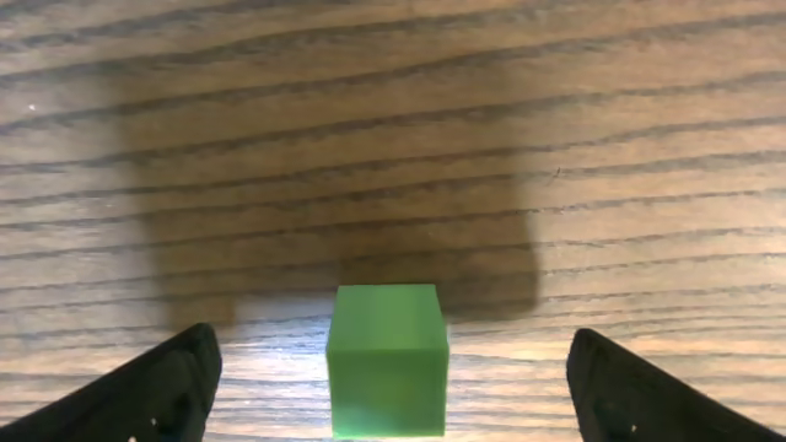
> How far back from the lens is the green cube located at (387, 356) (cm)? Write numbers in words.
eight centimetres
